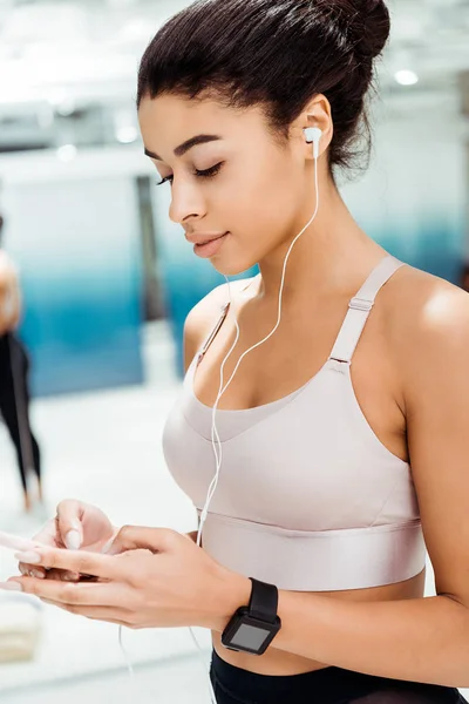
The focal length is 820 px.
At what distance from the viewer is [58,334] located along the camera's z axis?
443cm

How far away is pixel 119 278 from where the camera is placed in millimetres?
4484

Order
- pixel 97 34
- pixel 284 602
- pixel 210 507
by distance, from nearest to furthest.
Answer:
pixel 284 602
pixel 210 507
pixel 97 34

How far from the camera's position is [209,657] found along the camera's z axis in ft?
9.39

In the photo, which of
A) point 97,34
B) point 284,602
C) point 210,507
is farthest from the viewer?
point 97,34

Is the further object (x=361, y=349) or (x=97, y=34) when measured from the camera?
(x=97, y=34)

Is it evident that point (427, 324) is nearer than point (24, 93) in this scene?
Yes

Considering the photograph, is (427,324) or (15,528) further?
(15,528)

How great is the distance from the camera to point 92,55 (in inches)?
150

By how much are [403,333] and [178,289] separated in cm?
363

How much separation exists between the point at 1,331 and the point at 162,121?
10.1ft

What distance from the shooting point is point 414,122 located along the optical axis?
14.3ft

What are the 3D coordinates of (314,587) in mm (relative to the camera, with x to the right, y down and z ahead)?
(107, 313, 1091)

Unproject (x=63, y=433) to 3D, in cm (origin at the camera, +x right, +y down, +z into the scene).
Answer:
(-95, 45, 457)

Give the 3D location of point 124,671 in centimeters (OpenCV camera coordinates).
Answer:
(-39, 115, 295)

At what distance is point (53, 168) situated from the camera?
4273 millimetres

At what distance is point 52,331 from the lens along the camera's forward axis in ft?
14.5

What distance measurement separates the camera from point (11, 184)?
14.0 ft

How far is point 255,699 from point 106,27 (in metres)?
3.25

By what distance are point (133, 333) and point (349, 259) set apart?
11.5 feet

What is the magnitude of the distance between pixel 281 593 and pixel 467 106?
378 cm

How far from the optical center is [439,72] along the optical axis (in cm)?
418

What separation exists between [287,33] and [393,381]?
482 mm
